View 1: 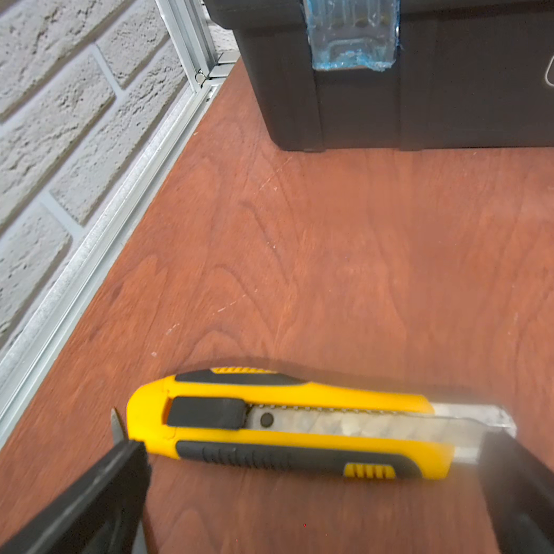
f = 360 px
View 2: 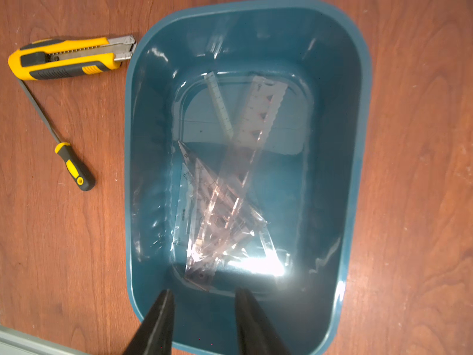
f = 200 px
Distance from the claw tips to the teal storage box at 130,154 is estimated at 11.1 centimeters.
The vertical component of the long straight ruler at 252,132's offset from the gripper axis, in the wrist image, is 3.8 centimeters up.
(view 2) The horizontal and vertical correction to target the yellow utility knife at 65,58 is 15.8 centimeters left and 10.1 centimeters up.
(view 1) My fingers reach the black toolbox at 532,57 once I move 11.1 centimeters right, 8.5 centimeters up and 14.2 centimeters forward.
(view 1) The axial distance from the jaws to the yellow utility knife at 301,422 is 3.3 centimeters.
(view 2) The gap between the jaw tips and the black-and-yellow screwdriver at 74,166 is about 22.1 centimeters.
